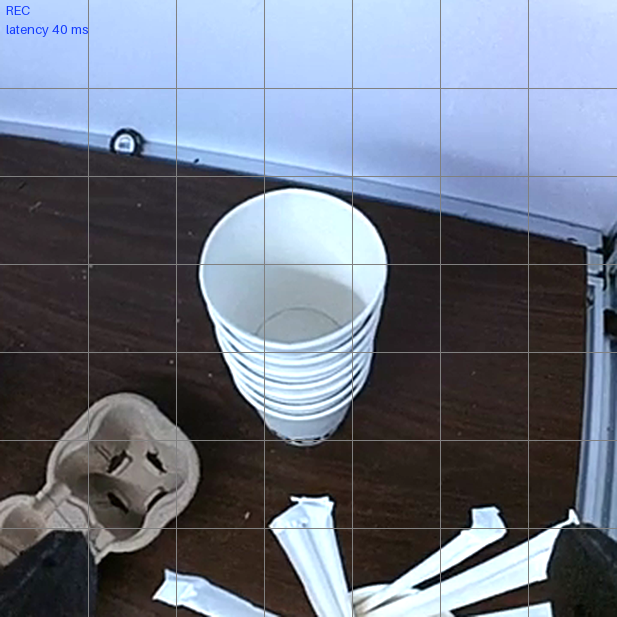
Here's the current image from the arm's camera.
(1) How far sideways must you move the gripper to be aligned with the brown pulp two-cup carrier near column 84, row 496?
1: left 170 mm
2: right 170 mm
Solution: 1
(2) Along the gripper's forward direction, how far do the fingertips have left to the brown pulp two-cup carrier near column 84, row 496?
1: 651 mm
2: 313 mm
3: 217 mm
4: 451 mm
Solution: 3
